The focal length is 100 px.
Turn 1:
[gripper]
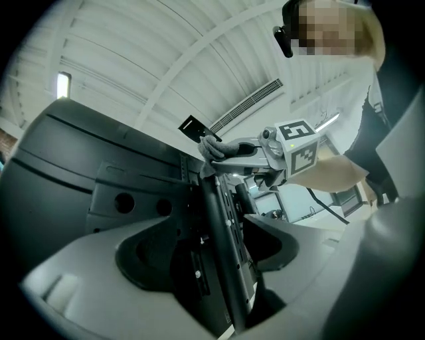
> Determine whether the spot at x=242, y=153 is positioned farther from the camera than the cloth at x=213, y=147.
yes
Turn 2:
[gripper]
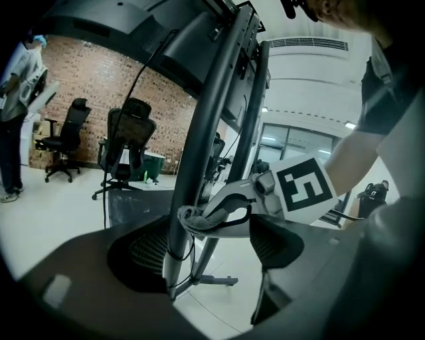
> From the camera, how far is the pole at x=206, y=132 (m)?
It's roughly 0.168 metres from the lens.
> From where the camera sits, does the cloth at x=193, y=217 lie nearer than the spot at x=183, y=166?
yes
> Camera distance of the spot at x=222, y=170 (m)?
Looks like 3.460 metres.
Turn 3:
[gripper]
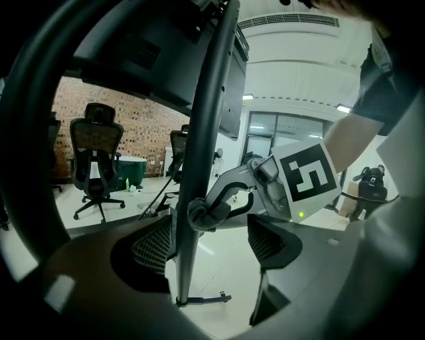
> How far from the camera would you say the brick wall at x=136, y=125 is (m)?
I'd estimate 1.815 metres.
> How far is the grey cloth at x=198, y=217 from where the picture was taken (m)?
0.129 metres, roughly.
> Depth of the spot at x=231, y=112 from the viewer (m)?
Estimated at 0.388 metres.
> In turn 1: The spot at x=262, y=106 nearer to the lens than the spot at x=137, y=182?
no
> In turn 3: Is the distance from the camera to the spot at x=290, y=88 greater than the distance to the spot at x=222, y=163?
no
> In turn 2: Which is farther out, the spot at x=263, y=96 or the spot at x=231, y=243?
The more distant is the spot at x=231, y=243.
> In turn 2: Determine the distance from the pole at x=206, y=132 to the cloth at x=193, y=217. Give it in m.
Best guess: 0.138 metres.
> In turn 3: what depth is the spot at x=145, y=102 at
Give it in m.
It's roughly 1.813 metres from the lens.
